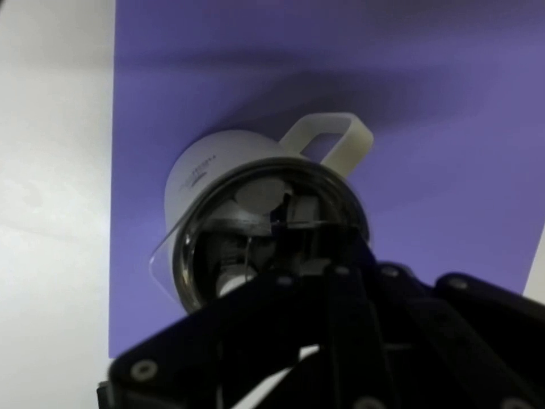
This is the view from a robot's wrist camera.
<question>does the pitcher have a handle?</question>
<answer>Yes, it has a handle on its side.</answer>
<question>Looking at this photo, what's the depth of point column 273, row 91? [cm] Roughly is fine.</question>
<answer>25 cm.</answer>
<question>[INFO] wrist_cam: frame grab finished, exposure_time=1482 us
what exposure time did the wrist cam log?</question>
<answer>The log shows an exposure time of 1482 us.</answer>
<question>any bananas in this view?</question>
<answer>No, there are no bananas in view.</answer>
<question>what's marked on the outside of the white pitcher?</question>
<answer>small dark printed text</answer>
